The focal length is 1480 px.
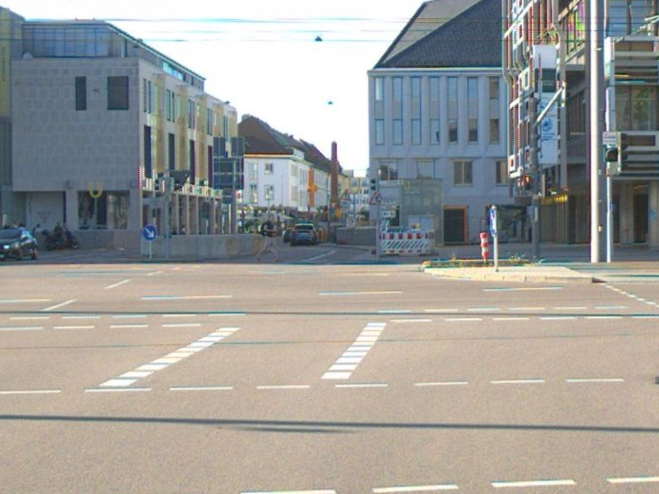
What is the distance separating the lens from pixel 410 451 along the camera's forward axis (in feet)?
30.9

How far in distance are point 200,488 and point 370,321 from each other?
39.9ft

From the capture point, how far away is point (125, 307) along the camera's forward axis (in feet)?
79.0

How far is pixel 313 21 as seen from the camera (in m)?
34.3

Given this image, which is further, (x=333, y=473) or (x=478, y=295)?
(x=478, y=295)

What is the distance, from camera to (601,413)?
36.2 feet

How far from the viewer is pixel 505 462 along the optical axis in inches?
360

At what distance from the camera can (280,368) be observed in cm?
1453

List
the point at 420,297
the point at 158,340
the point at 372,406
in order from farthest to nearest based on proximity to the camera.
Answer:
the point at 420,297 → the point at 158,340 → the point at 372,406

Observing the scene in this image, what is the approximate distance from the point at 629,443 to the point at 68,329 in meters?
11.3

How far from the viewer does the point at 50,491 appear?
829 cm

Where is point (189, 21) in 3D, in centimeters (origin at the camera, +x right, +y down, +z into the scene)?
(-318, -490, 3439)

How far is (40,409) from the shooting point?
11705 millimetres

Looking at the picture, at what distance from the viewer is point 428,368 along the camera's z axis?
14.5 m

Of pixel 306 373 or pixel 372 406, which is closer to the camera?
pixel 372 406

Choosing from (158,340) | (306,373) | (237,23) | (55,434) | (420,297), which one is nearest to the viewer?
(55,434)

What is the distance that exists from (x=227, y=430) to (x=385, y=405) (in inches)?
64.7

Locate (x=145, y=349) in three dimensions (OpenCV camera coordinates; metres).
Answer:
(-2.04, 1.10, 17.06)

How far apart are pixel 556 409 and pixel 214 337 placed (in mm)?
7717

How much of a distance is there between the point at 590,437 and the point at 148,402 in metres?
3.84

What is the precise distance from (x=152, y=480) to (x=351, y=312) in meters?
13.8

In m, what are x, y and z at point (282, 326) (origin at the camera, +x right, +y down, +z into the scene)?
(-0.61, 0.99, 19.82)

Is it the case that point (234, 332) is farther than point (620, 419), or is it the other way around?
point (234, 332)
